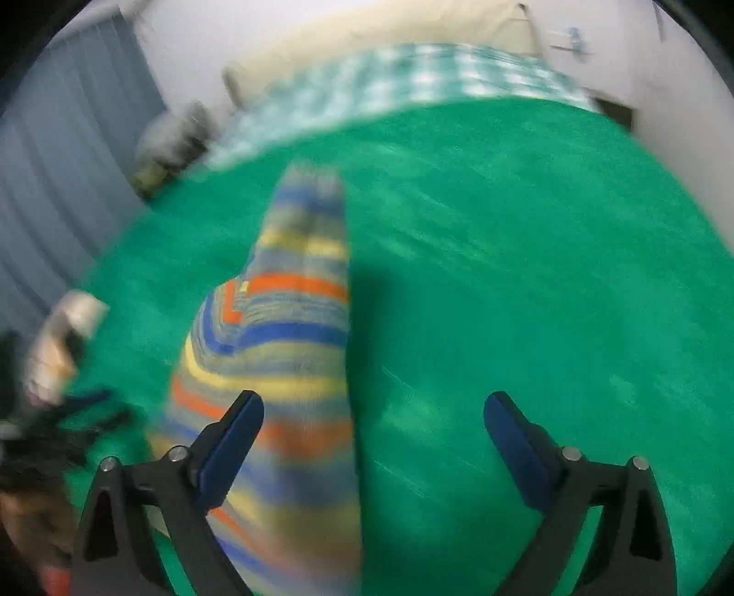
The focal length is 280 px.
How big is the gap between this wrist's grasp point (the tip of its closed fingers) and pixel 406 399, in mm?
34

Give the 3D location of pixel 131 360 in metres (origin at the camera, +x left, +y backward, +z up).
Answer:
(0.291, -0.247, -0.058)

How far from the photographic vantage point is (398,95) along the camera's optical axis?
679mm

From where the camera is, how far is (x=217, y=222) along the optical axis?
0.391 metres

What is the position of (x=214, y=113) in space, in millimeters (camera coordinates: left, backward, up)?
(1078, -1360, 1383)

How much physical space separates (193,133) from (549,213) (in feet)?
7.164

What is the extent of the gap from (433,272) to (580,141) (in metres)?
0.389

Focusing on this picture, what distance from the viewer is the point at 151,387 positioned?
215 mm

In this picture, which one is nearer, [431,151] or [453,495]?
[453,495]

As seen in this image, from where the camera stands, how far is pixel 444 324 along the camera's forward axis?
176mm

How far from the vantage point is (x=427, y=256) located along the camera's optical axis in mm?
214

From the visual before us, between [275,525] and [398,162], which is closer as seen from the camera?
[275,525]

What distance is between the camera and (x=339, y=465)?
0.125 metres

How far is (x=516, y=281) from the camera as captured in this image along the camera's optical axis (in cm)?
17.9

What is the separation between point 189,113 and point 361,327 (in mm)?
2123

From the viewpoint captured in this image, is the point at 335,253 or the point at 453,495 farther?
the point at 335,253

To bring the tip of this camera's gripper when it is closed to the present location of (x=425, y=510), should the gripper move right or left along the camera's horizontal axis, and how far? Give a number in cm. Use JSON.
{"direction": "right", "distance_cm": 2.6}

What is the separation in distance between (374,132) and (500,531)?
587 millimetres

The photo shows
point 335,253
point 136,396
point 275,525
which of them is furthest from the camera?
point 136,396

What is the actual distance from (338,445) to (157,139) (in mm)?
2121

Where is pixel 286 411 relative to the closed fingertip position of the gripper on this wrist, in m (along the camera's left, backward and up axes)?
(0.043, 0.000, -0.012)

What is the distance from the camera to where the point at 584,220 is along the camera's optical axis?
19.5cm

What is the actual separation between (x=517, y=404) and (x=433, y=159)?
0.313 meters

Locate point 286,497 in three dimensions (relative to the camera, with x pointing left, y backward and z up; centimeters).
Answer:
(3.9, -10.7, -8.5)

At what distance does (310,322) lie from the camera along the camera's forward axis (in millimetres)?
151

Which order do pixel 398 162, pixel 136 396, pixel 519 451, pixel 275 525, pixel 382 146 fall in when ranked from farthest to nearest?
pixel 382 146
pixel 398 162
pixel 136 396
pixel 275 525
pixel 519 451

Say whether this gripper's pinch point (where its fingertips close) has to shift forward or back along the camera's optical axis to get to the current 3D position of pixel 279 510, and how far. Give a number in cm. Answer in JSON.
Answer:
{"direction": "back", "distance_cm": 2.6}
